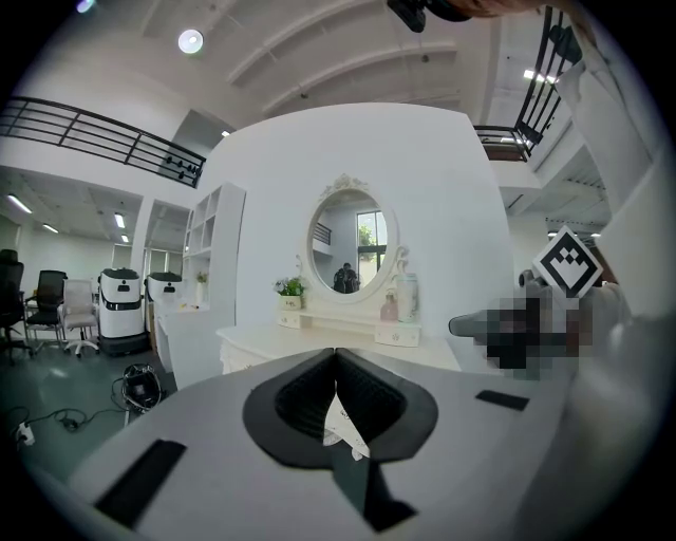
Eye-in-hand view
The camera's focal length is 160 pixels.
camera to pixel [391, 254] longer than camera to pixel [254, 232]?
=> No.
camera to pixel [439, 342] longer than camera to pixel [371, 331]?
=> No.
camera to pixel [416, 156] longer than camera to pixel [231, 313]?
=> No.
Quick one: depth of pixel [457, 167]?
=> Roughly 59.9 cm.
